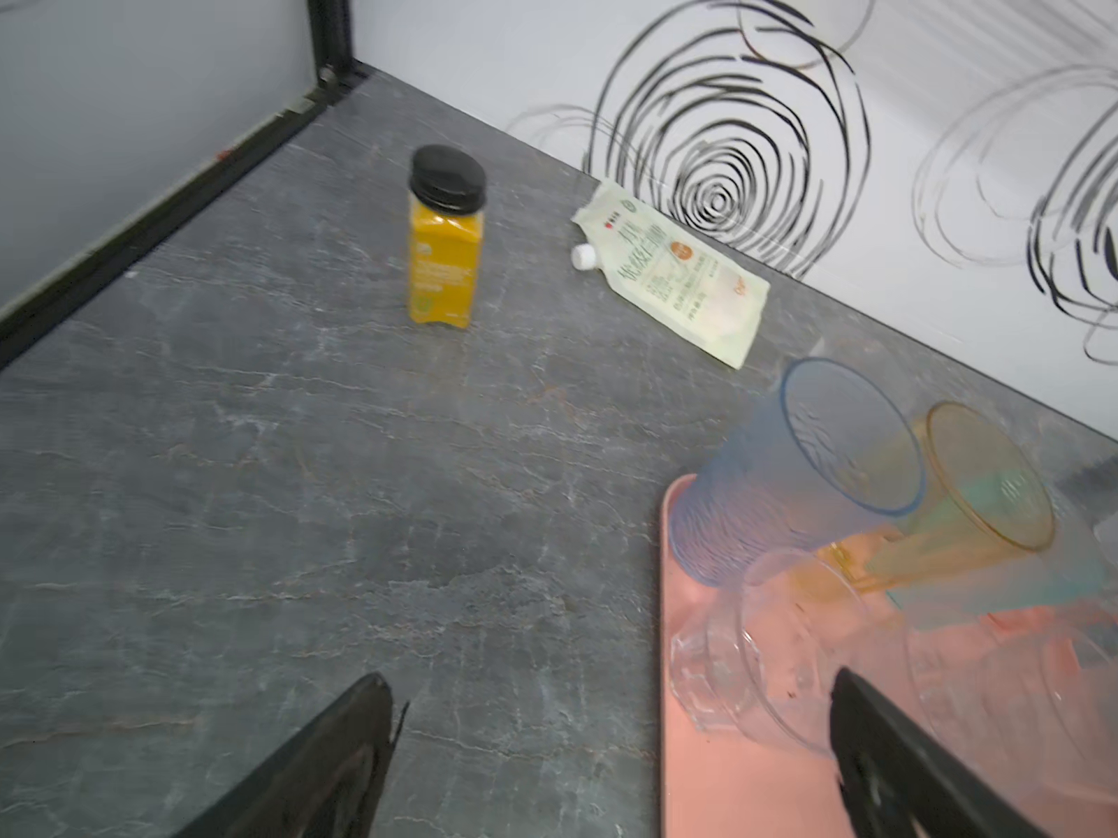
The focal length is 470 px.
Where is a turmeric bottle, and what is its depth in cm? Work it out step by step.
Pixel: (446, 181)
Edge pixels: (410, 236), (482, 237)
Size in the image = sqrt((482 - 410)**2 + (237 - 236)**2) = 72 px
Actual size ~ 4.1 cm
Depth = focal length * actual size / size in the image = 470 * 4.1 / 72 = 26.8 cm
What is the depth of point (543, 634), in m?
0.266
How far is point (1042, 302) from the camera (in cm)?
58.7
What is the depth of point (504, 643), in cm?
25.6
